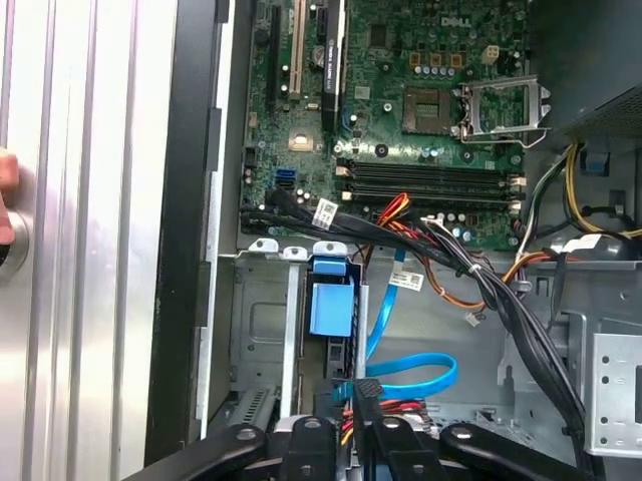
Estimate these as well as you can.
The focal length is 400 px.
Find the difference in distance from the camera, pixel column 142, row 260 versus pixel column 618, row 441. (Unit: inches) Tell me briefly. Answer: Approximately 6.7 inches.
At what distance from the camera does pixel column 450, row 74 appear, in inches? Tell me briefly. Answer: About 13.6 inches.
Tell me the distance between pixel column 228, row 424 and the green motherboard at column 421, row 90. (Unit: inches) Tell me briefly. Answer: 12.2 inches
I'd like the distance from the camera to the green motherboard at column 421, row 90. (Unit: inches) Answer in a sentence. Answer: Its depth is about 13.8 inches.
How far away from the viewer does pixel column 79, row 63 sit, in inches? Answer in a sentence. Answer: That's 14.6 inches.
